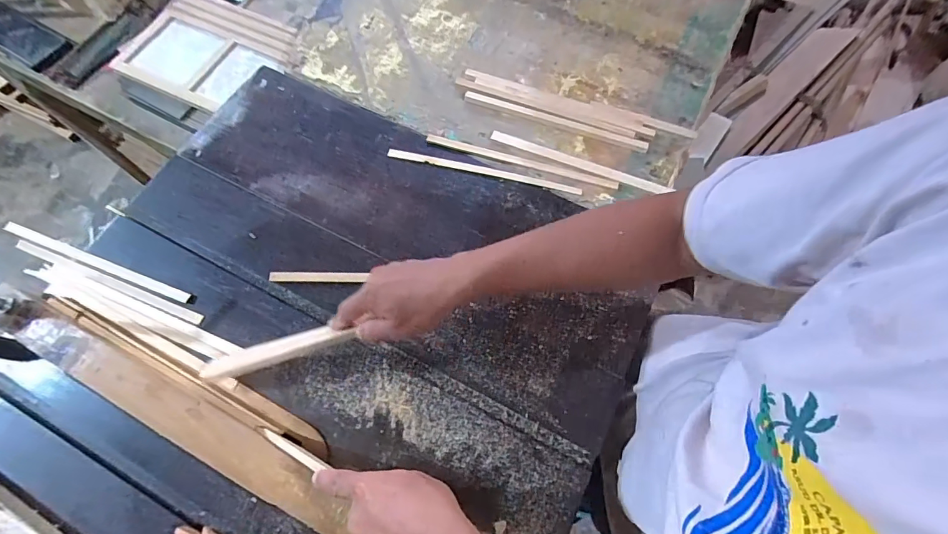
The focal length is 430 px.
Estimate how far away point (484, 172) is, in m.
0.676
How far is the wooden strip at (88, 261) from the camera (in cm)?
60.7
